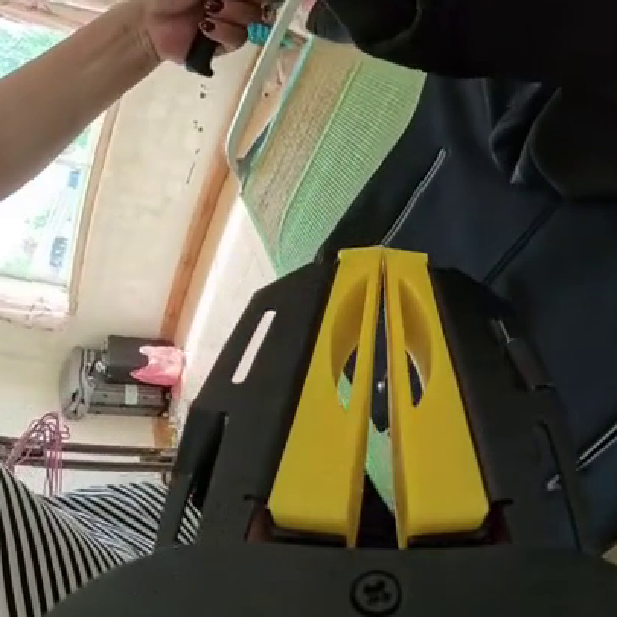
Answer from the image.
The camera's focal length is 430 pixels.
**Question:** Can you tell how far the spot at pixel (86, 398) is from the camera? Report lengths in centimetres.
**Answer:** 382.2 cm

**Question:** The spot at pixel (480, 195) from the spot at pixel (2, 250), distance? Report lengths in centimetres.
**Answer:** 428.0 cm

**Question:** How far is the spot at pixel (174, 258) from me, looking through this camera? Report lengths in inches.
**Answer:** 145.2 in

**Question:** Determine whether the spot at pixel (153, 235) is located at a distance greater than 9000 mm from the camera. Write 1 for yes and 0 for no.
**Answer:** 0

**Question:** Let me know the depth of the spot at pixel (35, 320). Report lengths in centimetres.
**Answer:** 371.9 cm

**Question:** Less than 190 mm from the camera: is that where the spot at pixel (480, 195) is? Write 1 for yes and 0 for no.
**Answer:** 0

